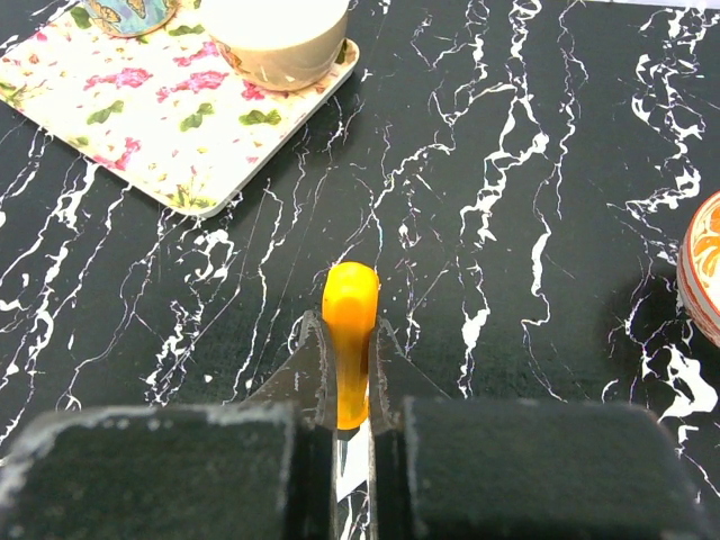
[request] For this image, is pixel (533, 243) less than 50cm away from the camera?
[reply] yes
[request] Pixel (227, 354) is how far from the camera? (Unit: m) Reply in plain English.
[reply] Relative to the camera, pixel (227, 354) sits at a depth of 0.280m.
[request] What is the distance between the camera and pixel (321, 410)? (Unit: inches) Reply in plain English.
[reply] Pixel (321, 410) appears at a camera distance of 3.0in.
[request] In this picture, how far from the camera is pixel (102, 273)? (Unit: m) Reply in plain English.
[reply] From the lens, pixel (102, 273) is about 0.314m away.
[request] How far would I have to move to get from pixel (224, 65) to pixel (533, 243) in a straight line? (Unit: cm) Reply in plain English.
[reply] distance from pixel (224, 65) to pixel (533, 243) is roughly 31.0cm
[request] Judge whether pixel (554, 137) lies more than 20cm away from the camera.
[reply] yes
